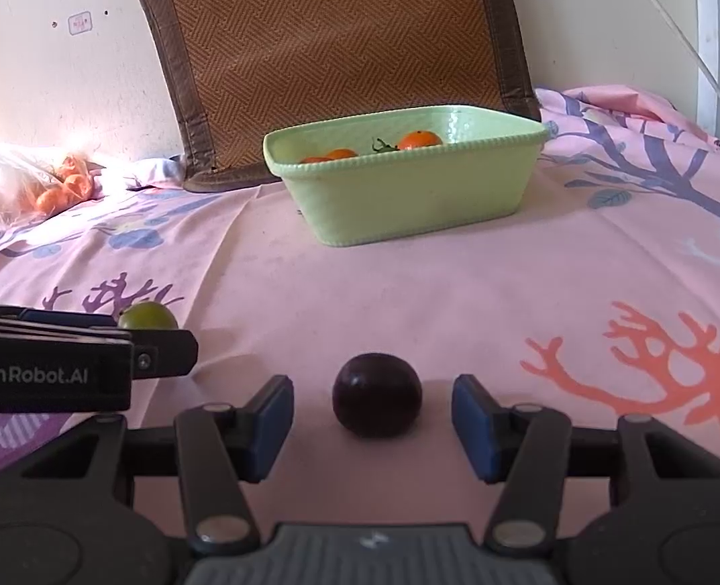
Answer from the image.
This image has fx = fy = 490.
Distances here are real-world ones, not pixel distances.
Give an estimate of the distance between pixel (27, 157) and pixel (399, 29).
Around 417 millimetres.
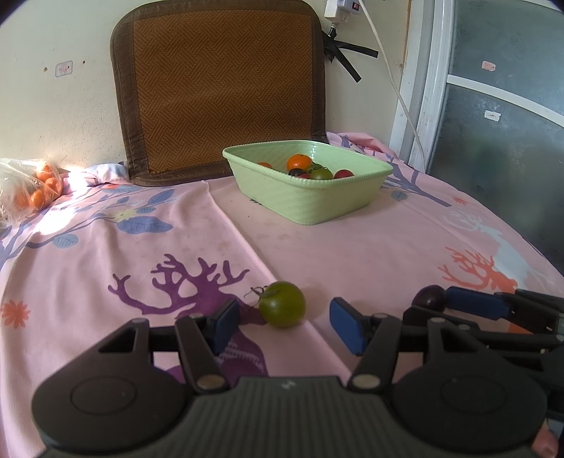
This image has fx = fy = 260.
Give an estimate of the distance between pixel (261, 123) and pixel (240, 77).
Around 93 millimetres.
